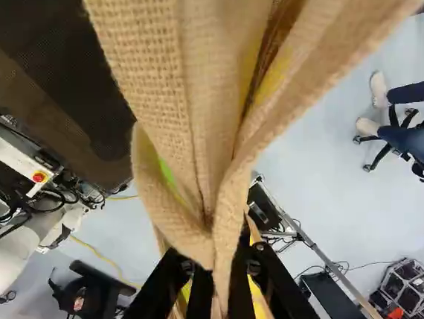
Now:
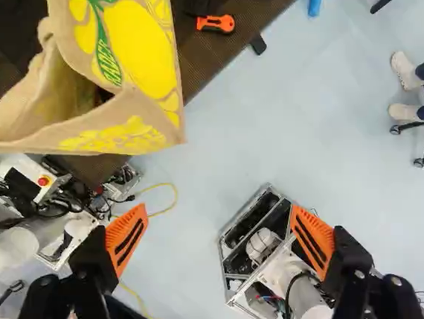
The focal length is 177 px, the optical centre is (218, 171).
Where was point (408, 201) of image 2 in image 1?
[351, 196]
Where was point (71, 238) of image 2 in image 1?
[70, 230]
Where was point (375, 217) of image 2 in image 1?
[324, 206]
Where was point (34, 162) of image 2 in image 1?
[25, 155]
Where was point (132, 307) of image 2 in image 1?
[110, 274]
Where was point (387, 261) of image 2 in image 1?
[325, 239]
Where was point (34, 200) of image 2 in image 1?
[27, 195]
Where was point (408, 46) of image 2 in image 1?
[387, 67]
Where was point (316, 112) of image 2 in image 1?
[300, 116]
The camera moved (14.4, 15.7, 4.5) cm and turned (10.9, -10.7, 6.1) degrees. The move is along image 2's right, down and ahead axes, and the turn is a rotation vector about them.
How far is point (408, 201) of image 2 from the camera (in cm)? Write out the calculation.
Match in image 1: (351, 196)
Lens distortion: too large to triangulate
Depth ≈ 137.3 cm
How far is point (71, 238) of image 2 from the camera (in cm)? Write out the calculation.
Match in image 1: (70, 230)
Lens distortion: small
Without the rotation = (70, 230) rotated by (-10.9, 10.7, -6.1) degrees = (117, 274)
Shift in x = 117 − 71 = 46 px
Pixels from centre = 117 − 218 = -101 px
Depth = (focal length × move right − pixels from centre × move ahead) / shift = (177 × 14.4 − (-101) × 4.5) / 46 = (2548.8 − (-454.5)) / 46 = 3003.3 / 46 = 65.3 cm
